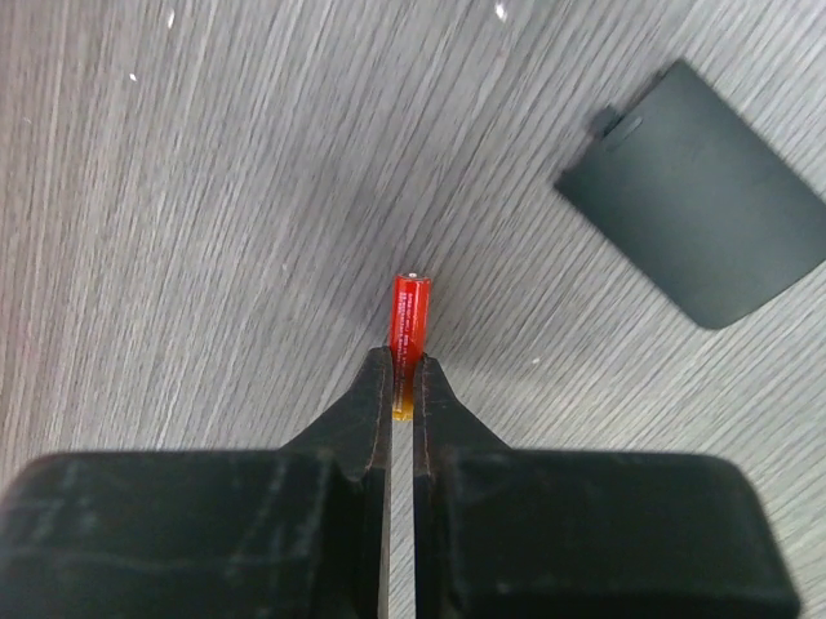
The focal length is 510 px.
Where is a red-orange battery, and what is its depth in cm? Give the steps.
Pixel: (411, 289)
Edges: (400, 420), (413, 273)
Size in the image = √((413 - 400)² + (420 - 273)²) = 148 px
Actual size ≈ 4.2 cm
Distance from the camera = focal length × actual size / size in the image = 510 × 4.2 / 148 = 14.5 cm
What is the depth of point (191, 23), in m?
0.14
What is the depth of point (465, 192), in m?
0.14
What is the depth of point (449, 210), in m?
0.14
